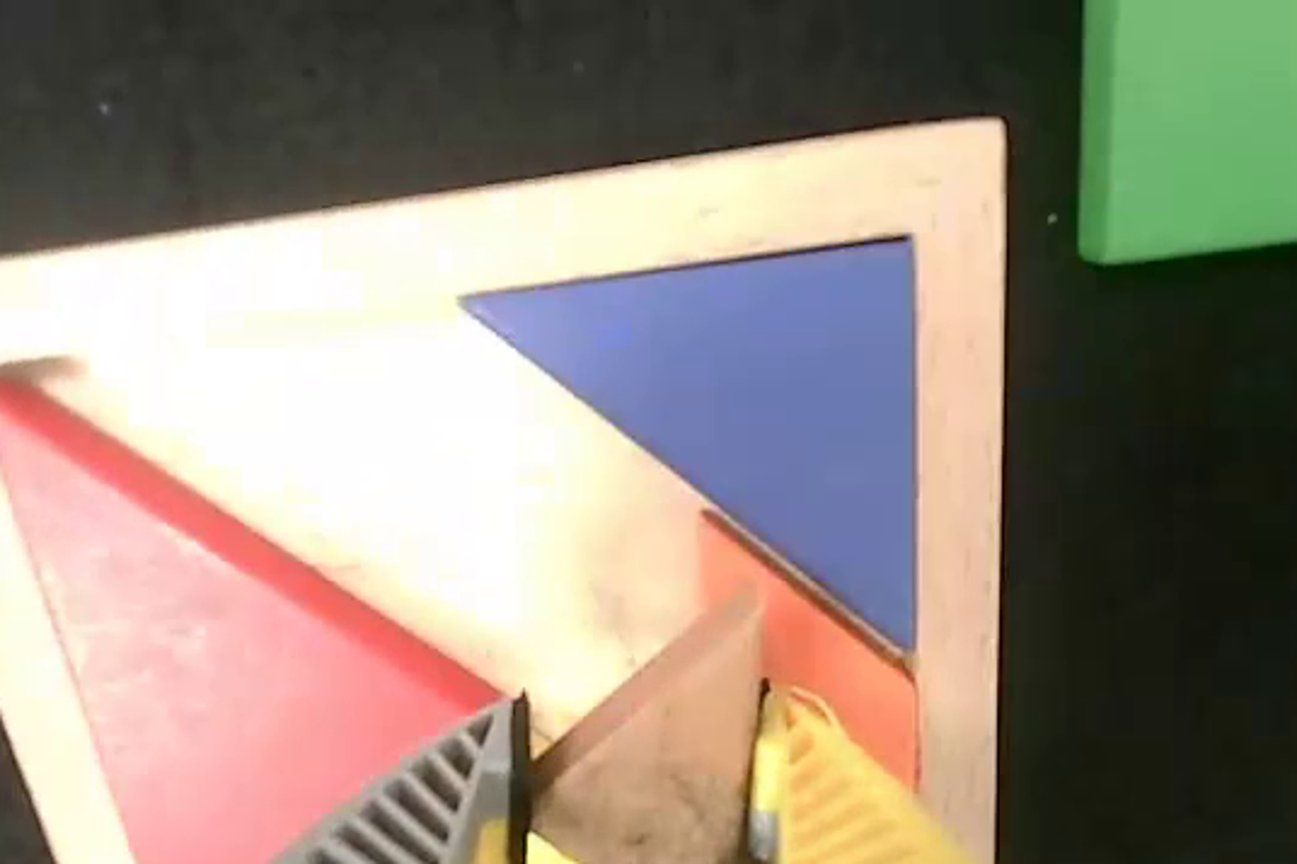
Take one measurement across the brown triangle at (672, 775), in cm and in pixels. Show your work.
Real size ≈ 2.3 cm
Endpoints: (533, 764), (748, 781)
Apparent size = √((748 − 533)² + (781 − 764)²) = 216 px
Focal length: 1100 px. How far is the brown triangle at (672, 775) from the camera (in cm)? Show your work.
Distance from the camera = focal length × real size ÷ apparent size = 1100 × 2.3 ÷ 216 = 11.7 cm
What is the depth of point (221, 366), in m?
0.123
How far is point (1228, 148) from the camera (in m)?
0.111
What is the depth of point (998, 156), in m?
0.113
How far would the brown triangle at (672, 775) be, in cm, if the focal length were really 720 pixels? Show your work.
Distance from the camera = focal length × real size ÷ apparent size = 720 × 2.3 ÷ 216 = 7.7 cm
